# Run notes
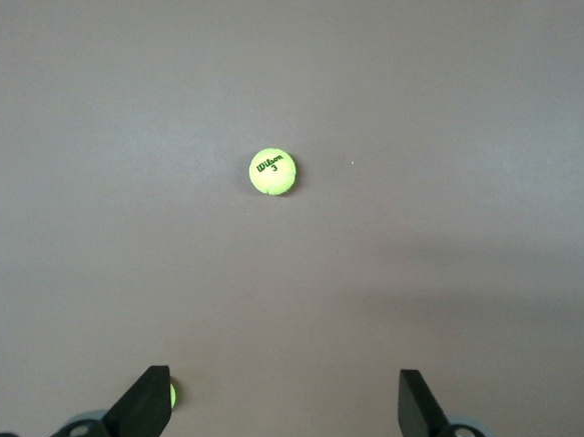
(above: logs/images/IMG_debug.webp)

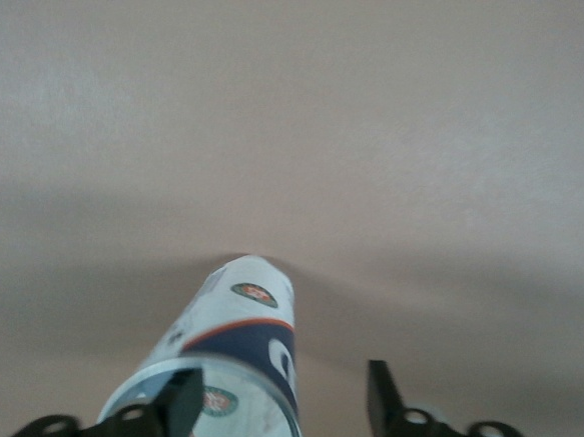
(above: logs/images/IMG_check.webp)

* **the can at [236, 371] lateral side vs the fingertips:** Left.
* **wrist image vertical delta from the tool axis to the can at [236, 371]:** Up 1.6 cm.
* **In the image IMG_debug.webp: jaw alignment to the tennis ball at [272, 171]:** Left 4.3 cm, up 13.1 cm.
